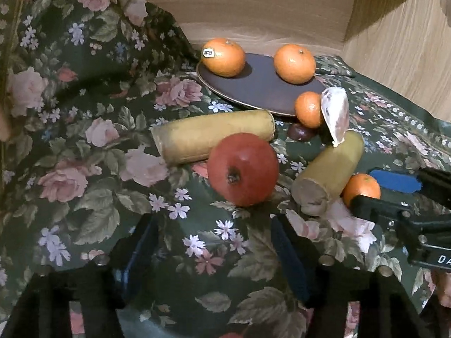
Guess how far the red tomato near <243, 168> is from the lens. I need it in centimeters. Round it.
13 cm
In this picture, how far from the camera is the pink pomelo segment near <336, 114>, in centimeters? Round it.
15 cm
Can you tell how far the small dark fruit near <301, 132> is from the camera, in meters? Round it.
0.21 m
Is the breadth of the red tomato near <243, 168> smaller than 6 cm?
yep
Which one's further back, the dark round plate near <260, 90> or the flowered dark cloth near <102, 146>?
the dark round plate
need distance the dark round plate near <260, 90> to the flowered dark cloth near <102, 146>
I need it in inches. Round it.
8 in
